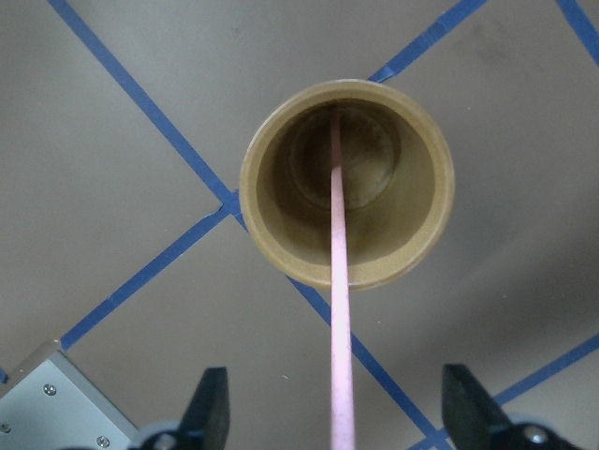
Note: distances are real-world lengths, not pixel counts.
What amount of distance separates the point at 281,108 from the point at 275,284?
17.5 centimetres

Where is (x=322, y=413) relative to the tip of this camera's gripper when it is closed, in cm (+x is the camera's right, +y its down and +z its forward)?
(0.4, 8.8, 17.6)

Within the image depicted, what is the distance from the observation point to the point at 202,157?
297mm

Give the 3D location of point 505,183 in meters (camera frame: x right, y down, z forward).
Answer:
(0.133, -0.027, 0.283)

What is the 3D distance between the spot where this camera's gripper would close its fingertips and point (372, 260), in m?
0.052

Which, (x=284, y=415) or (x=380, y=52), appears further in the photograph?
(x=284, y=415)

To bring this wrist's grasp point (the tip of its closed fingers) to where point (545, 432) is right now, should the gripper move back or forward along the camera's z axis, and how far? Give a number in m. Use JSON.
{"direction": "back", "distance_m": 0.056}

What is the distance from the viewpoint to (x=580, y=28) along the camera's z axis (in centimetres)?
25.7

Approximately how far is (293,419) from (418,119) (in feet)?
0.874

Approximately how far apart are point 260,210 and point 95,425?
0.917 feet

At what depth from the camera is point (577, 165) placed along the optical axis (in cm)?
27.6

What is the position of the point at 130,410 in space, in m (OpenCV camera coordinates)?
(-0.138, 0.150, 0.352)

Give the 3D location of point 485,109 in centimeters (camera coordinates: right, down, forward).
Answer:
(11.5, -7.3, 27.3)

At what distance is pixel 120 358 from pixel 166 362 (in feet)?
0.122

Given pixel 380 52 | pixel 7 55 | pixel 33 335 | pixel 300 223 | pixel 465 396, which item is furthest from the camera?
pixel 33 335

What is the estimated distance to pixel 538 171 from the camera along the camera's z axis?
0.279 metres

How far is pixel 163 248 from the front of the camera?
1.034ft

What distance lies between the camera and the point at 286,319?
0.320 meters

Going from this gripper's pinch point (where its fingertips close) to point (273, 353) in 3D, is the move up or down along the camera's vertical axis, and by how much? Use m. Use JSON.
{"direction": "down", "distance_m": 0.039}

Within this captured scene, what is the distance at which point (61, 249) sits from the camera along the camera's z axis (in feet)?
1.057

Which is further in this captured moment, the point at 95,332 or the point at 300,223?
the point at 95,332

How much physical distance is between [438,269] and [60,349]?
11.61 inches

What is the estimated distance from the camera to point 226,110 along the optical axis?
0.943 feet

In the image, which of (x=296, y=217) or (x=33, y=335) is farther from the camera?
(x=33, y=335)

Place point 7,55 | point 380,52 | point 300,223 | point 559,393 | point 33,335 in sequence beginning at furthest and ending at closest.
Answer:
point 33,335, point 559,393, point 7,55, point 380,52, point 300,223

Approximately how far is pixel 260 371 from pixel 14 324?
0.651 ft

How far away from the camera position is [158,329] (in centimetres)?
33.1
